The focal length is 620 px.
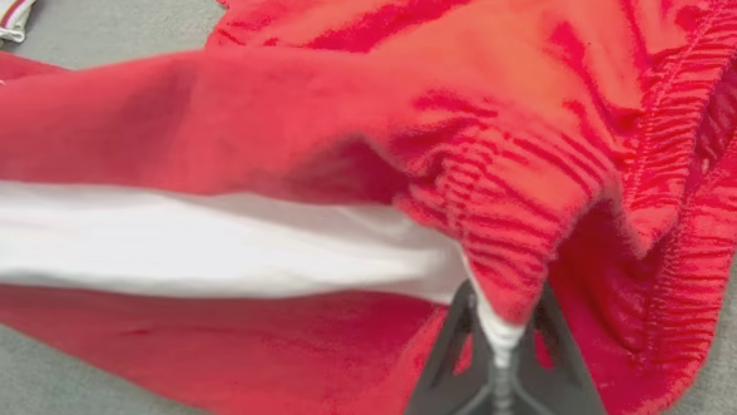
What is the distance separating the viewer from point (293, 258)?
0.123 m

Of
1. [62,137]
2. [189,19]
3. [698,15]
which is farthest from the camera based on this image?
[189,19]

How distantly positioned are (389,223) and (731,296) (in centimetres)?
8.7

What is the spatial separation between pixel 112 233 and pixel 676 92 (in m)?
0.135

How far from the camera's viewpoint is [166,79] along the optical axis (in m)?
0.137

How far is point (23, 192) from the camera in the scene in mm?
150

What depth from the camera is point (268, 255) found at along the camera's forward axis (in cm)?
12.5

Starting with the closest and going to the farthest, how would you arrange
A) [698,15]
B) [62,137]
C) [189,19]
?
[62,137]
[698,15]
[189,19]

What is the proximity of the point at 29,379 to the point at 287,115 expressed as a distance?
0.188 meters

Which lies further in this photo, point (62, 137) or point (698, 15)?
point (698, 15)

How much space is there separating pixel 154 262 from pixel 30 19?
428 mm

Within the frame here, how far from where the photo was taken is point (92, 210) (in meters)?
0.144

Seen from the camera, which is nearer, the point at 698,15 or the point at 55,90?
the point at 55,90

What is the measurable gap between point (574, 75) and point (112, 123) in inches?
4.77

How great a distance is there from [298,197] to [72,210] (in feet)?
0.179

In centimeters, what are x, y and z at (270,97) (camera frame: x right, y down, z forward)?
(-1.8, -2.1, 12.3)

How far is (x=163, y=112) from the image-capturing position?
0.138m

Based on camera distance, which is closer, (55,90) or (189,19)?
(55,90)

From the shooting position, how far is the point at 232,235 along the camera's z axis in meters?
0.130

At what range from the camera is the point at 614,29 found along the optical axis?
0.181 metres

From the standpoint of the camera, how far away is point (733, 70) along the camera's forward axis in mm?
152

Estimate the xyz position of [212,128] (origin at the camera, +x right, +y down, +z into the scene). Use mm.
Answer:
(-30, -15, 132)

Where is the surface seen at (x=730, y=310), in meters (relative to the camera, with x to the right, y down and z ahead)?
(0.086, 0.024, 0.133)
